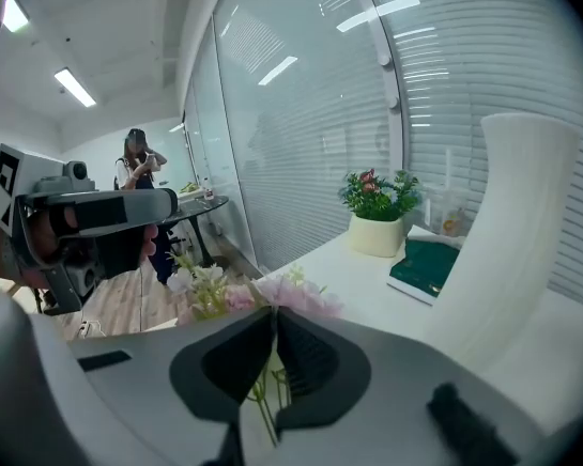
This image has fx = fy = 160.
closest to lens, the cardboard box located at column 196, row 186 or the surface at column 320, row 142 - Not found.
person (x, y) - column 138, row 158
